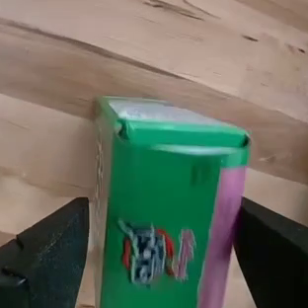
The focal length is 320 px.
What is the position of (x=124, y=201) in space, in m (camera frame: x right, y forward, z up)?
(-0.008, 0.087, -0.013)

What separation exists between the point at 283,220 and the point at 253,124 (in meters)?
0.15

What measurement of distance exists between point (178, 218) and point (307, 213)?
0.20 m

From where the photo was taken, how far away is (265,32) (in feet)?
0.70

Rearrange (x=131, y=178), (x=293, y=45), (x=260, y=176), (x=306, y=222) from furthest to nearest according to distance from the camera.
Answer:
1. (x=306, y=222)
2. (x=260, y=176)
3. (x=293, y=45)
4. (x=131, y=178)

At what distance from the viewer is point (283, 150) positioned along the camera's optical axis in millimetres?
238

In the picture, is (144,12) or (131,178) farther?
(144,12)

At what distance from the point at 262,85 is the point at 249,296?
169 millimetres

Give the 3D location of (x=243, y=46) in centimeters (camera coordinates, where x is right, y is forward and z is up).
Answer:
(5.7, 21.2, 6.9)

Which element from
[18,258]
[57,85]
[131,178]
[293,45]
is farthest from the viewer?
[293,45]

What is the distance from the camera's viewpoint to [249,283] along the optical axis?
9.4cm

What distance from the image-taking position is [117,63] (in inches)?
7.72

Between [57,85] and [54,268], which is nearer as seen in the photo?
[54,268]

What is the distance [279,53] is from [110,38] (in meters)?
0.11

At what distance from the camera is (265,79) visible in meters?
0.22

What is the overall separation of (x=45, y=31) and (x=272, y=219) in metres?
0.16

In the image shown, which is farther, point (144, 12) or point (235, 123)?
point (235, 123)

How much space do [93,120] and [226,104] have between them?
0.09m

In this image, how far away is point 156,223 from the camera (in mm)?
89

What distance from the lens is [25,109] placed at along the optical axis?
0.19 meters

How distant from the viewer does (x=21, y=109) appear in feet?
0.62

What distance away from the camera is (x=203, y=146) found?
89 millimetres

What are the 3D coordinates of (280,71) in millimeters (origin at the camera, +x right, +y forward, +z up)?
(85, 222, 56)
